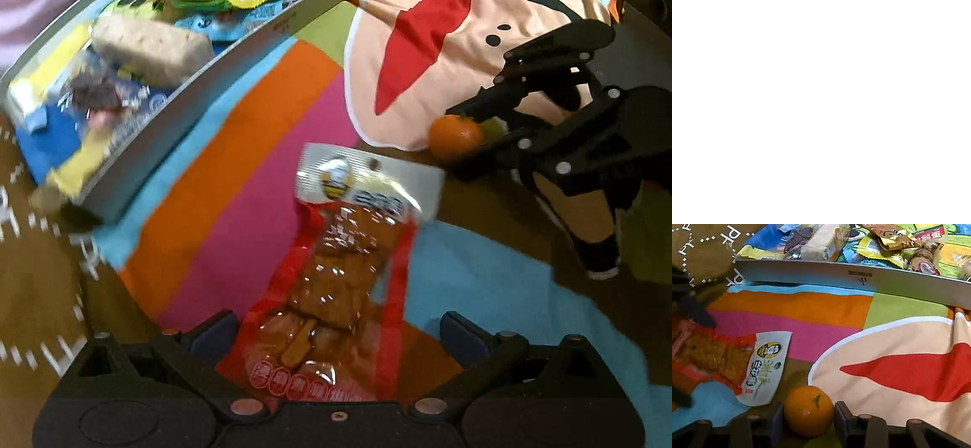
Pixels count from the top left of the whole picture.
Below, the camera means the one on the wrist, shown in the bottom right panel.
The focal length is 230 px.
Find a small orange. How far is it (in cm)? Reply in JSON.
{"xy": [808, 410], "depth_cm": 13.1}
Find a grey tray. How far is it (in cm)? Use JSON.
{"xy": [868, 283], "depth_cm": 21.3}
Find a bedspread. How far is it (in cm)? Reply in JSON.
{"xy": [945, 372], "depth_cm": 16.6}
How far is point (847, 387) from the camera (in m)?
0.19
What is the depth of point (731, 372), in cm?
20.0
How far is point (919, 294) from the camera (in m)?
0.20
